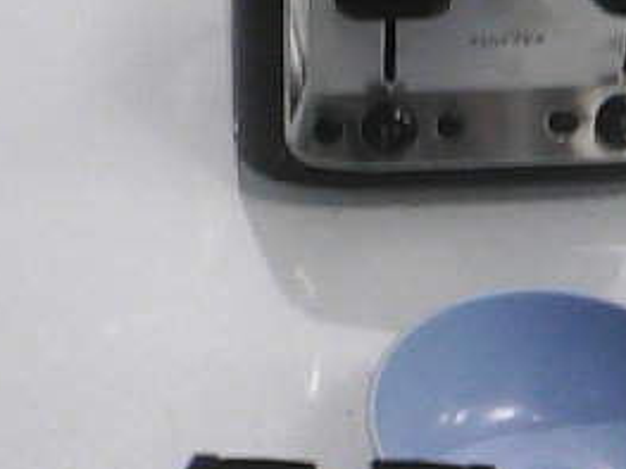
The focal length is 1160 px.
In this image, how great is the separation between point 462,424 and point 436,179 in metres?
0.158

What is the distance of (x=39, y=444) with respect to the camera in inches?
18.78

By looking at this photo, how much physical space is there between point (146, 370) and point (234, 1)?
0.566 feet

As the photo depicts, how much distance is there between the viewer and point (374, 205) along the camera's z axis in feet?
1.951

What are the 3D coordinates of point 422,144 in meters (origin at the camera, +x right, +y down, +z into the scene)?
(0.054, -0.044, 0.570)

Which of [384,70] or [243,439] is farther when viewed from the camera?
[384,70]

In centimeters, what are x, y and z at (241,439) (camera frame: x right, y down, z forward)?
(-2.9, 8.4, 47.6)

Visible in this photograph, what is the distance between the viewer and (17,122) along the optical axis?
0.661 meters

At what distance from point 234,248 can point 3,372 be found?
0.125 metres

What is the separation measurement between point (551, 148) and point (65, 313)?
24.5 cm

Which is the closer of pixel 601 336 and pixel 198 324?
pixel 601 336

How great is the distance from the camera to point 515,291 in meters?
0.457

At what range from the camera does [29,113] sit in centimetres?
66.7

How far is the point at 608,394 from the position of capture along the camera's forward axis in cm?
45.9

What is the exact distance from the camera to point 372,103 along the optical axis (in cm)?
56.1

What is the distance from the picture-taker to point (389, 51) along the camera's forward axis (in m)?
0.542

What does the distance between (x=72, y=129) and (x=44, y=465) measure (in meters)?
0.240

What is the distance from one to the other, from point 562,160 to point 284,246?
0.143 meters

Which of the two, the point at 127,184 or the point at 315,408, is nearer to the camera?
the point at 315,408

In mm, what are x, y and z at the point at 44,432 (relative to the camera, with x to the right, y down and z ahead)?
(-111, 81, 481)

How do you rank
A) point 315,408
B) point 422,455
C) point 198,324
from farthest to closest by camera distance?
1. point 198,324
2. point 315,408
3. point 422,455

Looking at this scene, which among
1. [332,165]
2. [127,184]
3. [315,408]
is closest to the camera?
[315,408]

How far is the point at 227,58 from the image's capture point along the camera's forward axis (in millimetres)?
710
